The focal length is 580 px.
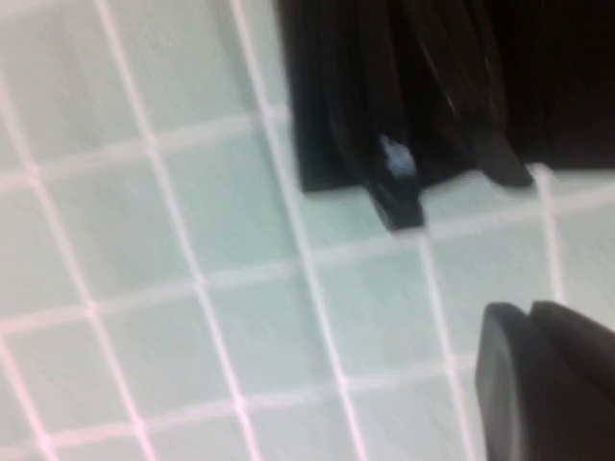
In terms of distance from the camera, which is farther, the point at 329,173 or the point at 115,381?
the point at 115,381

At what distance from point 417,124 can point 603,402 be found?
92mm

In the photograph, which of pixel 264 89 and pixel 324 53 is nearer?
pixel 324 53

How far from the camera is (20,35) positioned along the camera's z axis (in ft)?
0.612

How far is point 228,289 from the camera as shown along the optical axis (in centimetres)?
21.2

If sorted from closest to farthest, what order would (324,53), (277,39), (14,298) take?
(324,53), (277,39), (14,298)

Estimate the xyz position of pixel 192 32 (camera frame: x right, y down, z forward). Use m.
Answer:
(-0.035, -0.066, 0.184)

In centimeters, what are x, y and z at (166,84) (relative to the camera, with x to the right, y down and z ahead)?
(-4.5, -5.1, 19.0)

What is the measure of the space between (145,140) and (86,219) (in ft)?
0.120

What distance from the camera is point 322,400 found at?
22.3 centimetres

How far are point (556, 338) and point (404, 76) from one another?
0.076 metres

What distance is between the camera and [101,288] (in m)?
0.215

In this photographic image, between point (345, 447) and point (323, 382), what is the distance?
0.096ft

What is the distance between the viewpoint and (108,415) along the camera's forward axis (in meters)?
0.231

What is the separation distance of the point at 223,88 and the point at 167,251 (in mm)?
61

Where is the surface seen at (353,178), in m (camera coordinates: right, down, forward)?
(0.013, -0.018, 0.160)

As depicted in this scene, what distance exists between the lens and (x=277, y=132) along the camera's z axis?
192 mm

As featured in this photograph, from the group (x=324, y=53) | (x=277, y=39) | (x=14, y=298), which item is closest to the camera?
(x=324, y=53)

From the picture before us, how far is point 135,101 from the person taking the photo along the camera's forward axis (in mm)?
192

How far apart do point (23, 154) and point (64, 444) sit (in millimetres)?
117

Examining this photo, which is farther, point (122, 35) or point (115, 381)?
point (115, 381)

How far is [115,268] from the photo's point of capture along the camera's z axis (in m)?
0.212

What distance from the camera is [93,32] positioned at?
0.608 feet
